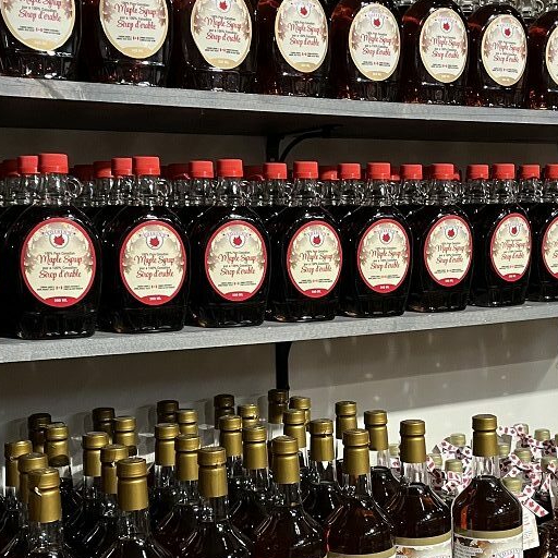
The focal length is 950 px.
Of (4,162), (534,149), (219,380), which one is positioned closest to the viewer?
(4,162)

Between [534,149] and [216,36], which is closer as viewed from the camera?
[216,36]

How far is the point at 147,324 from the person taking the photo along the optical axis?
1403 mm

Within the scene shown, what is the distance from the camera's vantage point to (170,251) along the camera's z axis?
1.40 m

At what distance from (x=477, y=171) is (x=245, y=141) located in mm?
465

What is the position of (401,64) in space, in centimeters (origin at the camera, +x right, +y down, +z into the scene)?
(22, -38, 169)

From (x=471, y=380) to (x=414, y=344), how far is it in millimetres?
191

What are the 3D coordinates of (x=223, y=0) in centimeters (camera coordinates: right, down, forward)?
(-9, -43, 147)

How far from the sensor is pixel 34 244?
4.26ft

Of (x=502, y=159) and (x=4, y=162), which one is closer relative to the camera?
(x=4, y=162)

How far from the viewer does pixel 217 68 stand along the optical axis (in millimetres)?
1475

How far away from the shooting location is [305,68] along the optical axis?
1555mm

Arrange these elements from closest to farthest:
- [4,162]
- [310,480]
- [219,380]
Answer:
[4,162] < [310,480] < [219,380]

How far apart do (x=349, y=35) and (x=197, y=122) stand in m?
0.30

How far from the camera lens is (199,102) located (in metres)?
1.40

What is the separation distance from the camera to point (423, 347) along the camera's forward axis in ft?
7.09

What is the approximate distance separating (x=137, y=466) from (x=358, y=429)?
0.35 m

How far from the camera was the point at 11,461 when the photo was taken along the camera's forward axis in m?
1.38

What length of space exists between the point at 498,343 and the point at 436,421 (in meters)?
0.26

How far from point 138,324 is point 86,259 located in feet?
0.42

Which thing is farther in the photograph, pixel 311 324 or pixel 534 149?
pixel 534 149

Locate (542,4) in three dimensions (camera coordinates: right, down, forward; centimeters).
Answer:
(55, -57, 195)

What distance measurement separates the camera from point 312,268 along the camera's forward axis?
1543 millimetres
